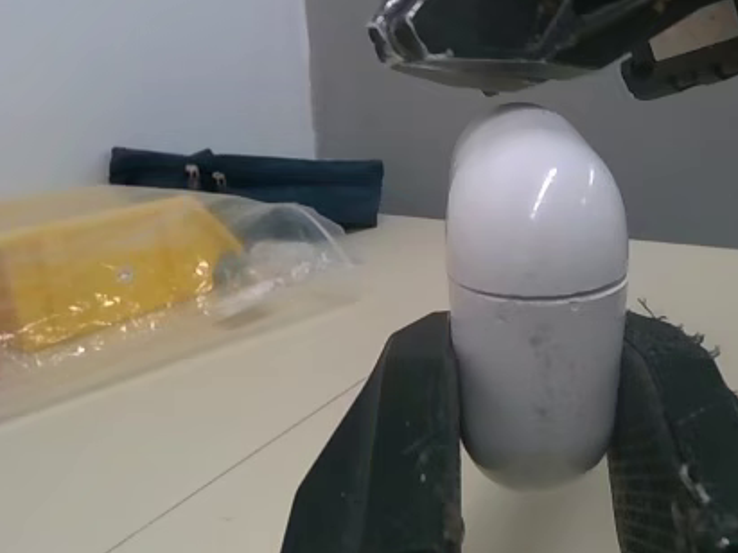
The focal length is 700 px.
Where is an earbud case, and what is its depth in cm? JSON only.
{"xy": [535, 318], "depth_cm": 7.4}
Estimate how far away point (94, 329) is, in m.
0.441
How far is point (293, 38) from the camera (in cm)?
87.2
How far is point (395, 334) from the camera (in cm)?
8.6
